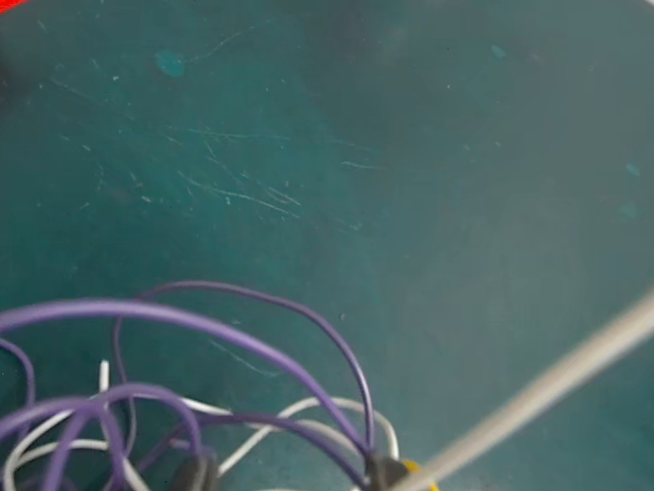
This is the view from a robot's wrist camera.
camera-to-point at (142, 112) distance: 21.6 cm
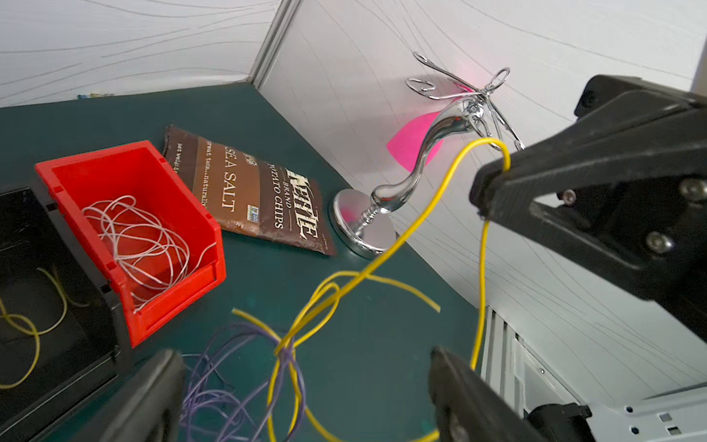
camera-to-point at (102, 423) distance: 6.5 cm
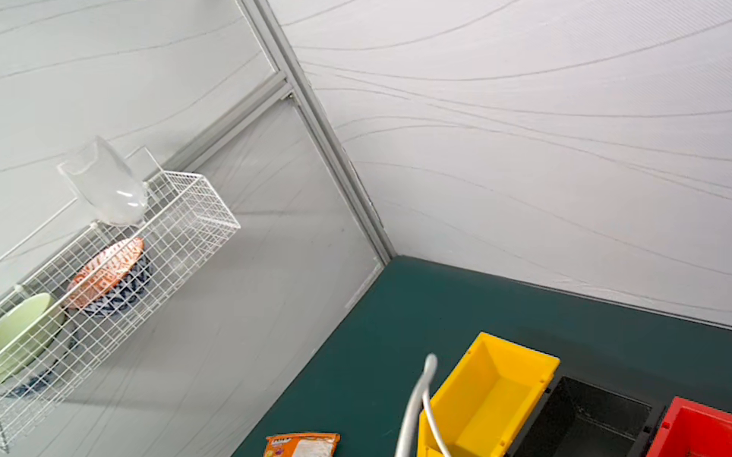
camera-to-point at (339, 78) distance: 91.2 cm
